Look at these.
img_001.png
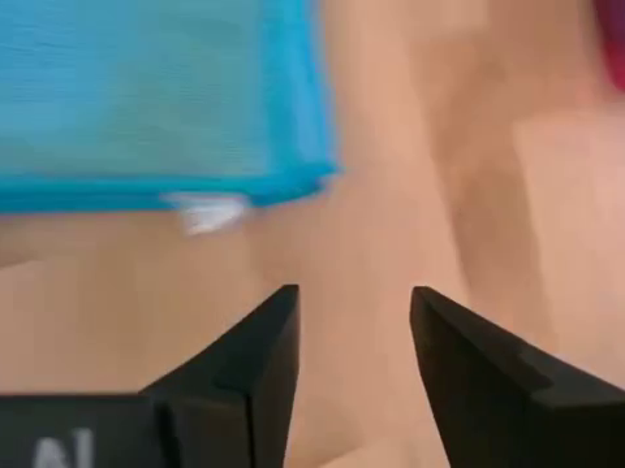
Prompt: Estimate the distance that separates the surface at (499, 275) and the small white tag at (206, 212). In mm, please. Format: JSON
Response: {"answer_mm": 139}

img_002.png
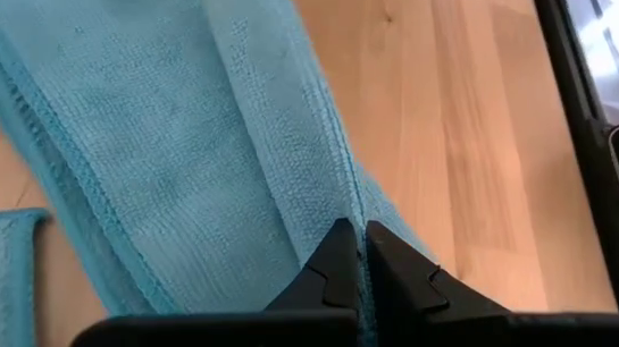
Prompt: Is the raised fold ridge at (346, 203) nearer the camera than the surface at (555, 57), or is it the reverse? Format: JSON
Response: {"answer": "raised fold ridge at (346, 203)"}

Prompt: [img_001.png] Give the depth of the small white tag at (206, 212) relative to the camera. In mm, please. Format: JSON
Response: {"answer_mm": 162}

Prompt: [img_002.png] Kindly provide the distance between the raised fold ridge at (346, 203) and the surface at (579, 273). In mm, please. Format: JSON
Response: {"answer_mm": 144}

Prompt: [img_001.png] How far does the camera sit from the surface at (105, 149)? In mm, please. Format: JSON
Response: {"answer_mm": 152}

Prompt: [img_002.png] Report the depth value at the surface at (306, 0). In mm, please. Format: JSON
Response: {"answer_mm": 190}

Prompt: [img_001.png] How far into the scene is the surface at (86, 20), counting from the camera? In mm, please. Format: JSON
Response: {"answer_mm": 148}

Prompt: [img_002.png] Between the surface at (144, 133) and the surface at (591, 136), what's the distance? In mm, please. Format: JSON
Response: {"answer_mm": 231}

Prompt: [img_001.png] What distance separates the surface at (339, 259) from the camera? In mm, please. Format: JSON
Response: {"answer_mm": 178}

